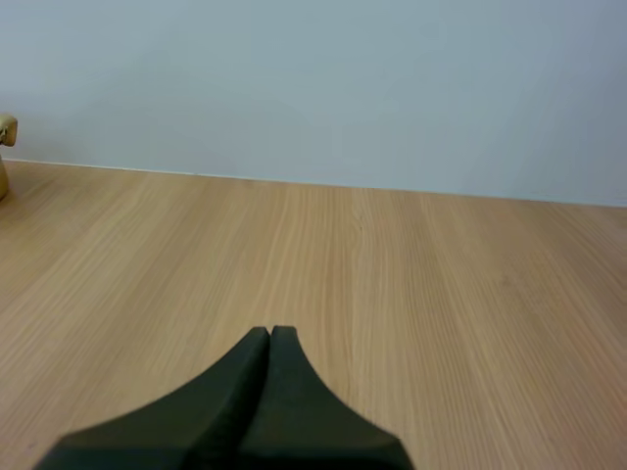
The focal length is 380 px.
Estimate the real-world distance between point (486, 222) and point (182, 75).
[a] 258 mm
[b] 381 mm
[b]
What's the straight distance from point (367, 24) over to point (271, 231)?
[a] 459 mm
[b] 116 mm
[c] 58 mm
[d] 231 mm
[d]
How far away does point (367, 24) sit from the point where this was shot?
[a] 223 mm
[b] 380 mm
[b]
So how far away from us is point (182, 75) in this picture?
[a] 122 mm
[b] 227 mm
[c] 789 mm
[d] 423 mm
[d]
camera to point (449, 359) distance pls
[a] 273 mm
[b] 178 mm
[a]
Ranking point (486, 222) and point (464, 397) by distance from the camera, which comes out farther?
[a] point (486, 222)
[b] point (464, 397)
[a]
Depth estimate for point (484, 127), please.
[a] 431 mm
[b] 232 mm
[a]
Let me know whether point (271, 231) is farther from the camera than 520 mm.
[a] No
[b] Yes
[a]
